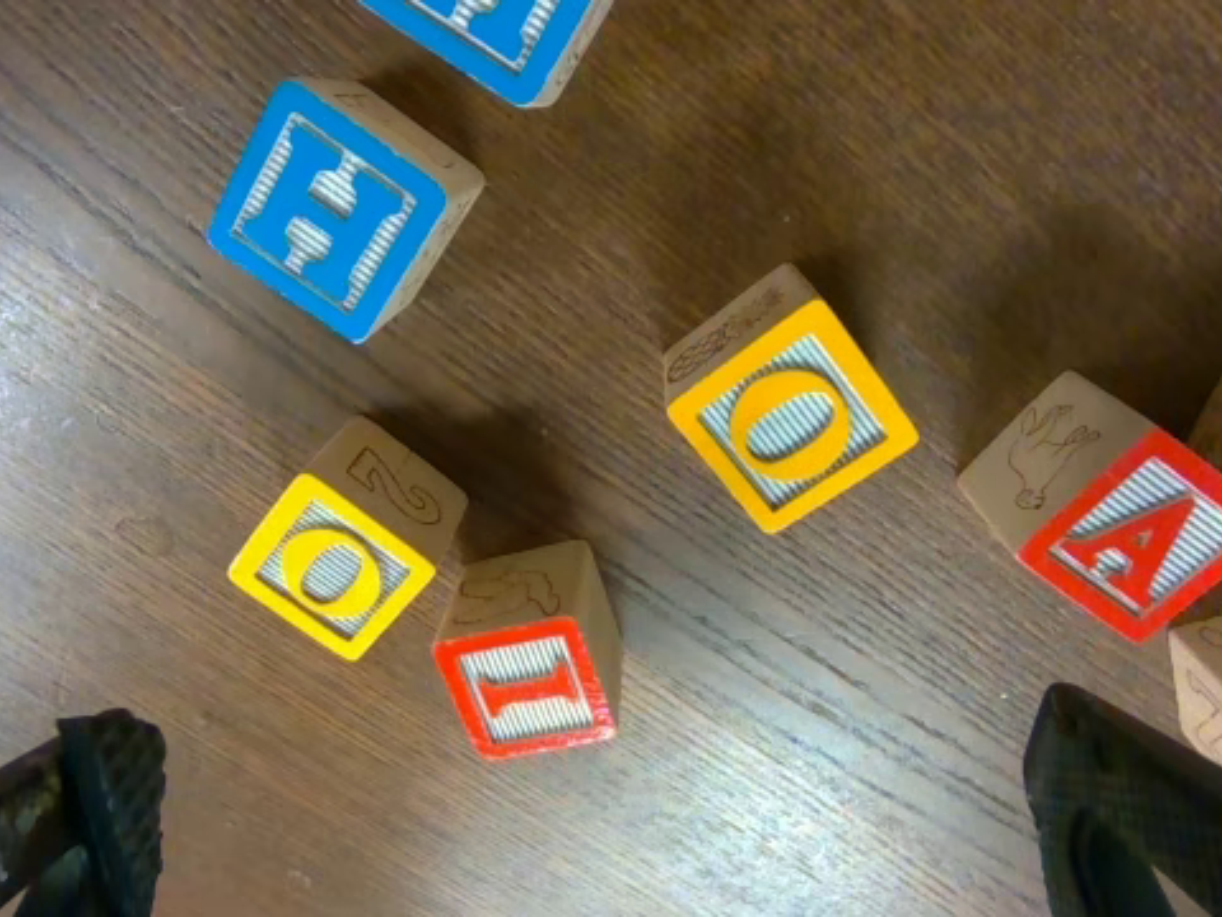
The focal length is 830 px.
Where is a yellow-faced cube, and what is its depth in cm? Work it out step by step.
Location: (785, 411)
Opposite edges: (704, 460), (856, 348)
Span in the image = √((856 − 704)² + (460 − 348)²) = 189 px
Physical span ≈ 2.9 cm
Distance = focal length × physical span ÷ span in the image = 830 × 2.9 ÷ 189 = 12.7 cm
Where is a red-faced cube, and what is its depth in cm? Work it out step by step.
Location: (530, 648)
Opposite edges: (507, 555), (550, 749)
Span in the image = √((550 − 507)² + (749 − 555)²) = 199 px
Physical span ≈ 4.0 cm
Distance = focal length × physical span ÷ span in the image = 830 × 4.0 ÷ 199 = 16.7 cm
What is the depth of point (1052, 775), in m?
0.083
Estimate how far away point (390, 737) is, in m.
0.208
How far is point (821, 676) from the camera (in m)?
0.188
